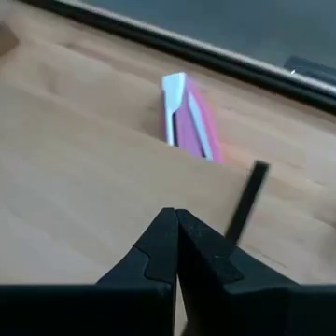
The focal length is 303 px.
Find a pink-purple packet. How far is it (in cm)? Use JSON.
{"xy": [187, 118], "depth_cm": 41.0}
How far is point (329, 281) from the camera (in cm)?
34.2
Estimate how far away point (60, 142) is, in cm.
29.8
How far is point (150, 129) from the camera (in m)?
0.451
